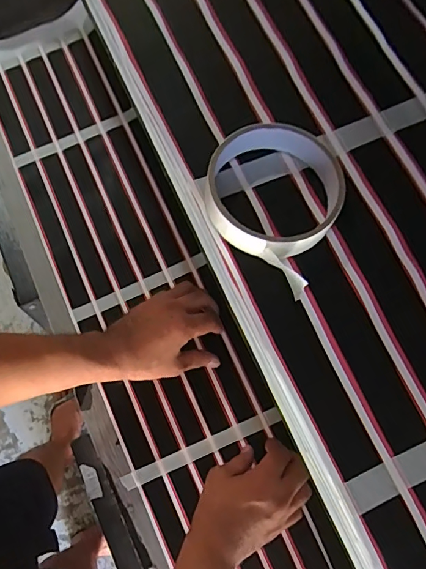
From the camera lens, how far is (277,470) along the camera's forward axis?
0.45 metres

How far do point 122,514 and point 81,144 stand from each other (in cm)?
53.0

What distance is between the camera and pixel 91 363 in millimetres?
444

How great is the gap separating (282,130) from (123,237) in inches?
15.12

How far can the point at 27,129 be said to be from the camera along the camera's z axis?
689mm

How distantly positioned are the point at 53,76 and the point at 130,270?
0.35 m

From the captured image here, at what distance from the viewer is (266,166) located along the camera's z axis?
31.2 cm

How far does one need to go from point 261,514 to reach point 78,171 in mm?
540

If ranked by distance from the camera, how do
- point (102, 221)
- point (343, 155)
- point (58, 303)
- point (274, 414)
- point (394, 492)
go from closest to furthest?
point (394, 492)
point (343, 155)
point (274, 414)
point (58, 303)
point (102, 221)

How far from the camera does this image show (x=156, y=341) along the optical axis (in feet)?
1.55

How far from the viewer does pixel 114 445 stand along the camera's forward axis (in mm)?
520

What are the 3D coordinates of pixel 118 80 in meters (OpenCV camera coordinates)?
(-0.142, -0.292, 0.699)

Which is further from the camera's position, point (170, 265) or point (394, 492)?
point (170, 265)

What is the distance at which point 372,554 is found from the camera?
0.22 meters

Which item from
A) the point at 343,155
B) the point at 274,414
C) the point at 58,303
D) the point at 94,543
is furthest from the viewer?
the point at 94,543

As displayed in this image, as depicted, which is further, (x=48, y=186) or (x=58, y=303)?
(x=48, y=186)

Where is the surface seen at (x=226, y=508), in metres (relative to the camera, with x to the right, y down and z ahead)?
(0.014, 0.228, 0.418)

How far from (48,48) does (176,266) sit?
42.3cm

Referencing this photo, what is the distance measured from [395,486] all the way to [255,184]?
0.20 metres

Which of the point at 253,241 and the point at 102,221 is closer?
the point at 253,241

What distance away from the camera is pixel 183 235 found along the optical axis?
0.63 metres

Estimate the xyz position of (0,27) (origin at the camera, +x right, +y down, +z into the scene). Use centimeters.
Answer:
(-34.2, -40.0, 76.2)

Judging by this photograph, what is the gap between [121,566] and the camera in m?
0.48
